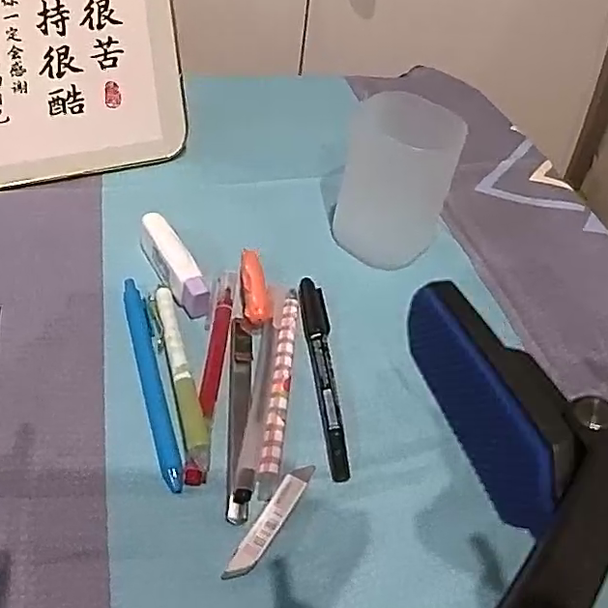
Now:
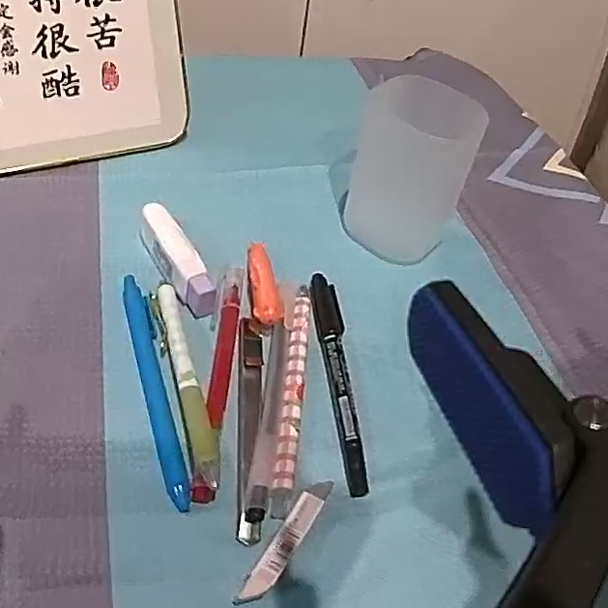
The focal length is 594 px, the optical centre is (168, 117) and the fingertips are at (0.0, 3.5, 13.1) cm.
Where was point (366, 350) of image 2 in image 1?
[351, 348]
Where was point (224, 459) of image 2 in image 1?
[215, 446]
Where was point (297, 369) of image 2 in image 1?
[284, 365]
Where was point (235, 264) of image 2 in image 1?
[228, 269]
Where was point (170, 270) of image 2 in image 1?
[167, 274]
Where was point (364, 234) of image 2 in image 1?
[352, 241]
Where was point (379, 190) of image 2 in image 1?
[366, 200]
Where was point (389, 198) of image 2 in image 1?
[376, 207]
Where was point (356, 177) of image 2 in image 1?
[344, 188]
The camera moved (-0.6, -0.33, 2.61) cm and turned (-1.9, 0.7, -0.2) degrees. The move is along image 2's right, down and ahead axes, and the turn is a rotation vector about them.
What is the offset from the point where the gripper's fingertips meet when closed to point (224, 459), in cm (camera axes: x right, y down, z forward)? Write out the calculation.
Match in image 1: (215, 446)
Lens distortion: too large to triangulate
Depth ≈ 23.2 cm
Right of the camera ≈ 2.5 cm
Down from the camera ≈ 15.2 cm
Offset = (right, down, depth) - fingertips = (2.5, 15.2, 23.2) - (0.0, 3.5, 13.1) = (2.5, 11.7, 10.1) cm
Between the fingers? no
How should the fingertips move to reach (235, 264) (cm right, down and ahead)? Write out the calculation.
Match in image 1: (228, 269)
Lens distortion: small
Without the rotation = (228, 269) rotated by (1.9, -0.7, 0.2) degrees = (220, 248)
Parallax in y = 248 - 264 = -16 px
Pixels from centre = 248 - 117 = 131 px
Depth = (focal length × move down - pixels from centre × move ahead) / parallax = (594 × (-0.33) - 131 × 2.61) / (-16) = (-196.02 - 341.91) / (-16) = -537.93 / (-16) = 33.6 cm
Right of the camera ≈ 3.9 cm
Down from the camera ≈ 8.5 cm
Offset = (right, down, depth) - fingertips = (3.9, 8.5, 33.6) - (0.0, 3.5, 13.1) = (3.9, 5.0, 20.5) cm
Between the fingers? no
